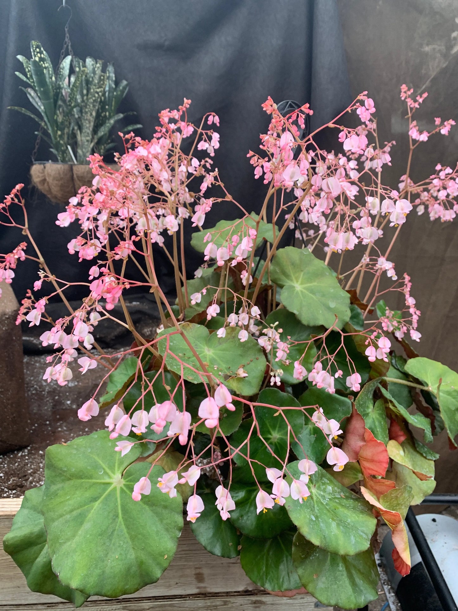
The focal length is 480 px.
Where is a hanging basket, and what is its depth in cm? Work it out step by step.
Pixel: (61, 179)
Edges: (32, 180), (118, 167)
Span in pixels = sqrt((118 - 32)^2 + (180 - 167)^2) = 87 px
True span: about 20.7 cm
Depth = focal length * true span / span in pixels = 480 * 20.7 / 87 = 114.2 cm
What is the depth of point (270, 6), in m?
1.197
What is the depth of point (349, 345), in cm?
84.0
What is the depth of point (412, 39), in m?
1.291
